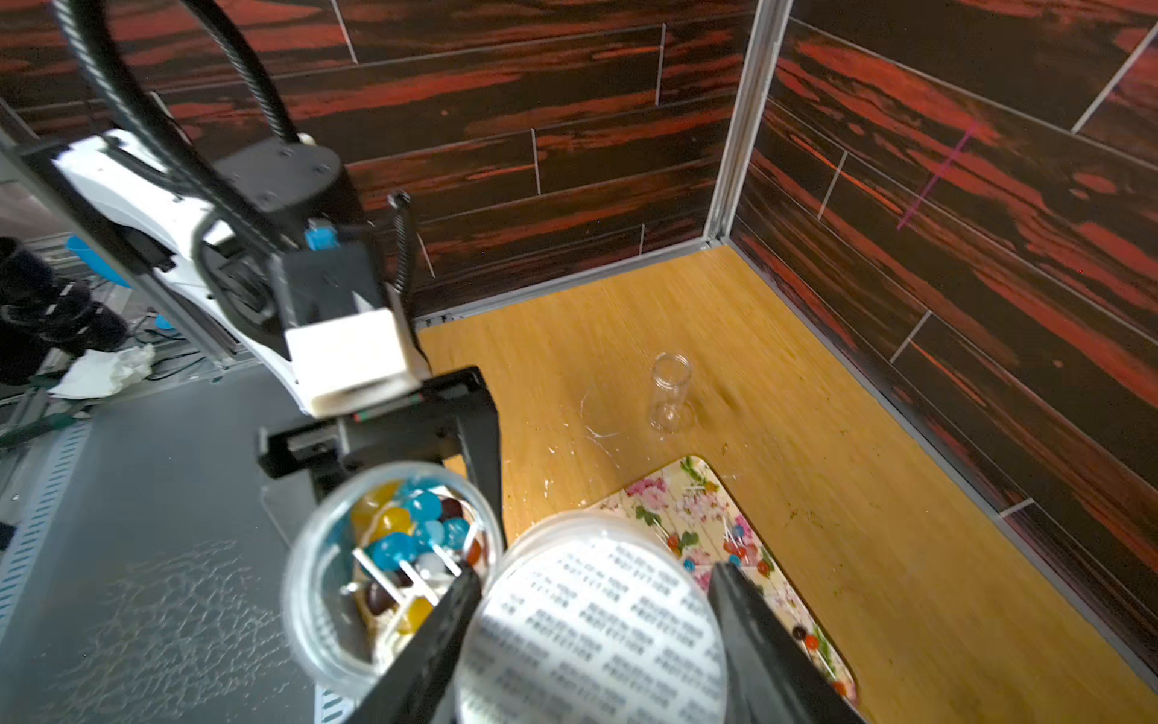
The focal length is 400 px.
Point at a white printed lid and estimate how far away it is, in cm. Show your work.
Pixel: (593, 637)
Opposite edges: (470, 627), (718, 627)
Size in pixels = 718 − 470 = 248 px
Real size ≈ 4.7 cm
Distance from the camera = focal length × real size ÷ size in pixels = 400 × 4.7 ÷ 248 = 7.6 cm
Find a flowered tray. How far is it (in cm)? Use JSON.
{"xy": [681, 504], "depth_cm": 55.2}
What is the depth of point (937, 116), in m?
0.489
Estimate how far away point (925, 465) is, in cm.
58.6
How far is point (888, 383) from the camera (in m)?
0.660
